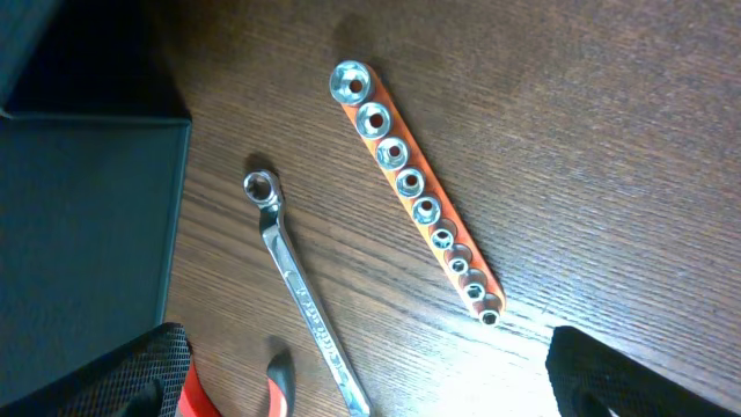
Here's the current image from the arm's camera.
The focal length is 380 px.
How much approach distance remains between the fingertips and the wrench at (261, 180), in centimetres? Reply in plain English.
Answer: To be level with the wrench at (261, 180), the gripper must still advance 9.1 centimetres.
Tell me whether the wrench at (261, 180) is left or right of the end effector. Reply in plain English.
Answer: With respect to the fingers, the wrench at (261, 180) is located on the left.
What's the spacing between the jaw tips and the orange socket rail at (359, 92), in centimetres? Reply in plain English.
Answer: The Euclidean distance from the gripper fingertips to the orange socket rail at (359, 92) is 8.9 centimetres.
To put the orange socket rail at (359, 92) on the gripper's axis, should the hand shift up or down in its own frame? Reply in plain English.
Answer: In the gripper's own frame, the vertical direction toward the orange socket rail at (359, 92) is up.
